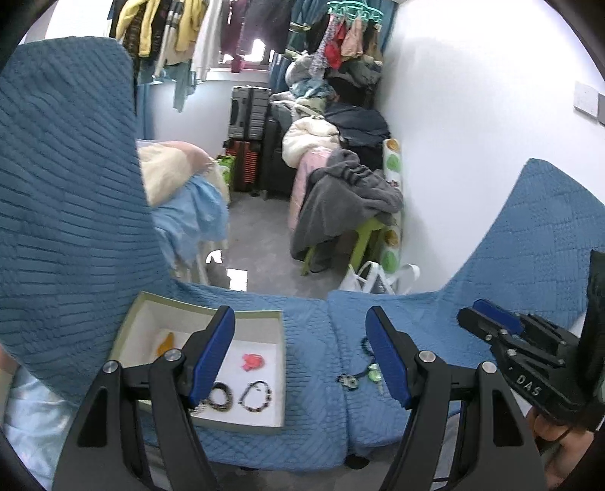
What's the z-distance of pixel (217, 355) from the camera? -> 88mm.
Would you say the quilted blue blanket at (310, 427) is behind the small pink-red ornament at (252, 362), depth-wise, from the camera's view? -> Nope.
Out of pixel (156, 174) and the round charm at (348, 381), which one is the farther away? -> Pixel (156, 174).
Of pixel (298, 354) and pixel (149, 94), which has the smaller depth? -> Pixel (298, 354).
